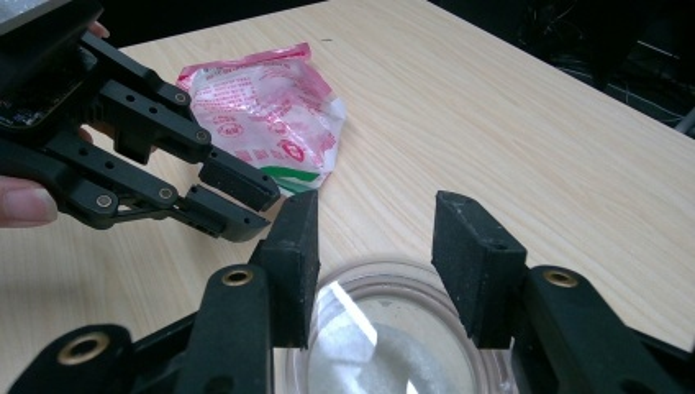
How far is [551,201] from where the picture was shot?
0.31 metres

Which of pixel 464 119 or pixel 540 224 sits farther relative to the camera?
pixel 464 119

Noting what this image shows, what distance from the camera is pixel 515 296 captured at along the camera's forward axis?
0.240ft

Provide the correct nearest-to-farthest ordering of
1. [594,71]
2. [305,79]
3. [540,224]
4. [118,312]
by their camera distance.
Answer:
1. [118,312]
2. [540,224]
3. [305,79]
4. [594,71]

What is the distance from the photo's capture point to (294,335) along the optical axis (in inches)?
3.01

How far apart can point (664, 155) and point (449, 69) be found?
0.785 ft

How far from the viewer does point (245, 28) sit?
1.598ft

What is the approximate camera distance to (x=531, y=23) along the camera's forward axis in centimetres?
155.8

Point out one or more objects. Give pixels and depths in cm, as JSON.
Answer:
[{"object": "packet", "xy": [263, 123], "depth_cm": 31.2}]

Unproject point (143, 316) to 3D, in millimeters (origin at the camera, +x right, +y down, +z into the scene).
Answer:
(-130, 76, 225)

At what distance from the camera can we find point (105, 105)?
15.9cm

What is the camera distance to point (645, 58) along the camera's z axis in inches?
68.59

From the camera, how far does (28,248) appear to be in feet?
0.83

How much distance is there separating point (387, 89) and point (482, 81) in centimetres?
12.0

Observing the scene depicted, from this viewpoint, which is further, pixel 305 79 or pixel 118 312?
pixel 305 79

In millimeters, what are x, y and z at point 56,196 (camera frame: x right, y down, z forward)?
(-113, 0, 138)

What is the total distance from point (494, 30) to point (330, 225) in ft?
4.88

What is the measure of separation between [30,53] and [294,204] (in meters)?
0.10
